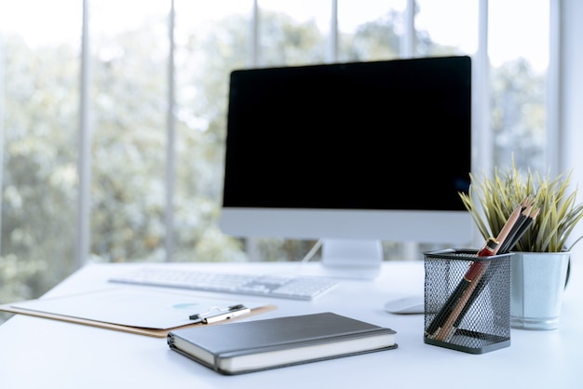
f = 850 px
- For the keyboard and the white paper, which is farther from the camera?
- My answer is the keyboard.
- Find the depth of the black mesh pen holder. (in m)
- Approximately 0.9 m.
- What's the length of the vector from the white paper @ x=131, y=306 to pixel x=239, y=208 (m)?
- They're about 0.4 m apart.
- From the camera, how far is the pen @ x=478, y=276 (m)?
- About 0.9 m from the camera.
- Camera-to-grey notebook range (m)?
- Close to 0.8 m.
